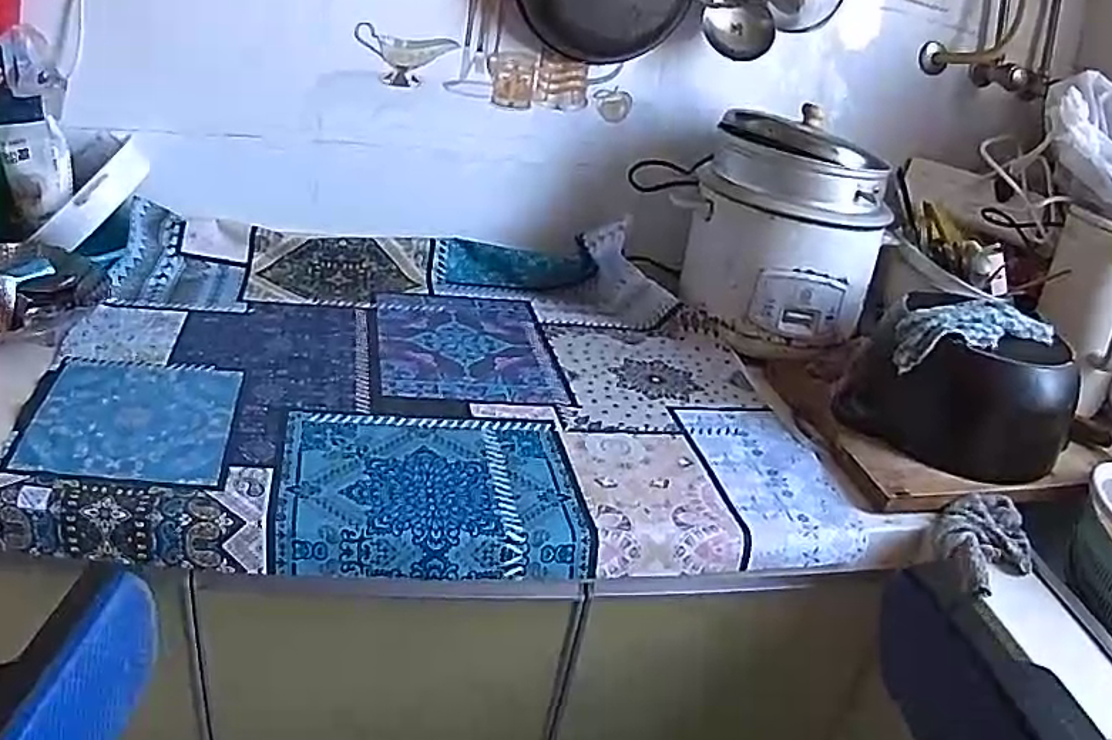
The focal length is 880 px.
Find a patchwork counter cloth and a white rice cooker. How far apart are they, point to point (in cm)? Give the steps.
Patchwork counter cloth: at (265, 400), depth ≈ 79.6 cm
White rice cooker: at (795, 214), depth ≈ 94.4 cm
Gap in the image plane ≈ 58.0 cm
Depth gap = 94.4 − 79.6 = 14.8 cm
Distance = √(gap in the image plane² + depth gap²) = √(58.0² + 14.8²) = 59.9 cm
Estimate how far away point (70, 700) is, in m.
0.090
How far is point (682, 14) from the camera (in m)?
1.055
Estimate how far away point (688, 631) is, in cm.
76.9
